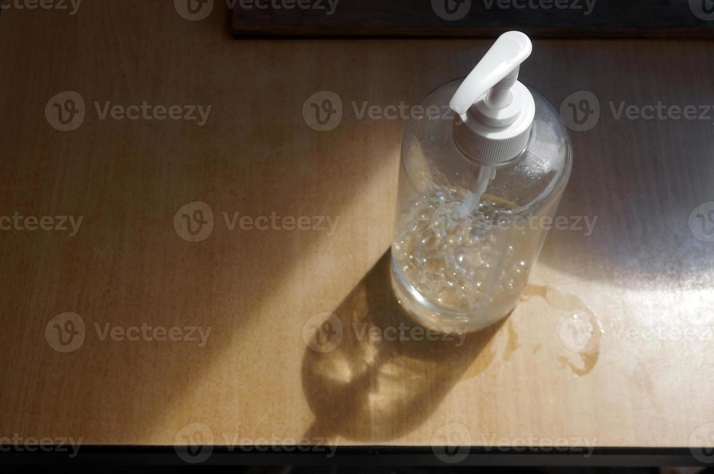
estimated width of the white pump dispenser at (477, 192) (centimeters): 8.5
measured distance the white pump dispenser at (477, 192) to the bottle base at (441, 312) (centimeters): 8.1
